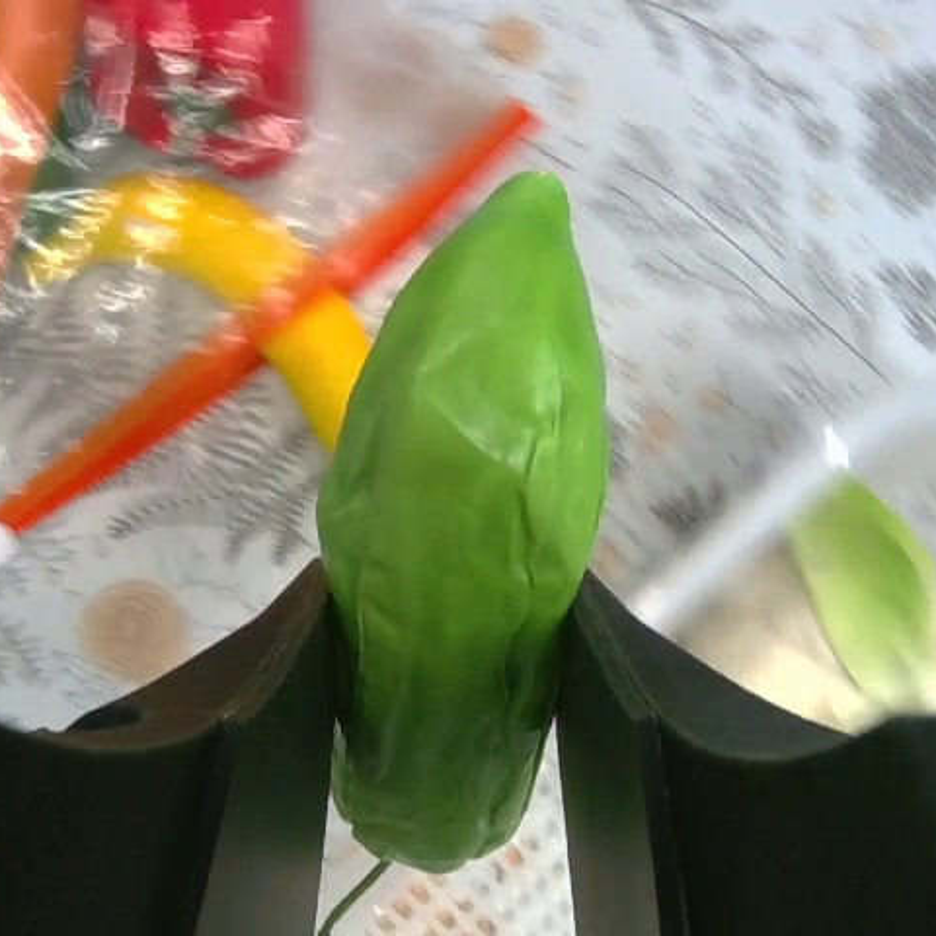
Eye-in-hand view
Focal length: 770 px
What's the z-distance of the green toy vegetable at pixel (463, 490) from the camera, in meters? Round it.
~0.10 meters
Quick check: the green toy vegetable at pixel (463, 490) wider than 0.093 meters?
No
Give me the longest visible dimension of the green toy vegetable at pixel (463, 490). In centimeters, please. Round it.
~11 centimeters
